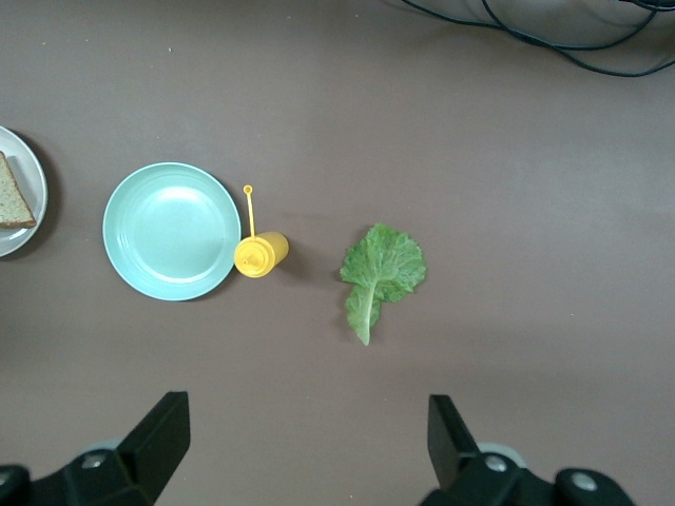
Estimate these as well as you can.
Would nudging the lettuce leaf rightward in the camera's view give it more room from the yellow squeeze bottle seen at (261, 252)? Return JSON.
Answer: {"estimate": "yes"}
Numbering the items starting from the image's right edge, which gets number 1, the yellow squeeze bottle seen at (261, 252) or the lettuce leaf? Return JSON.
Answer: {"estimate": "the lettuce leaf"}
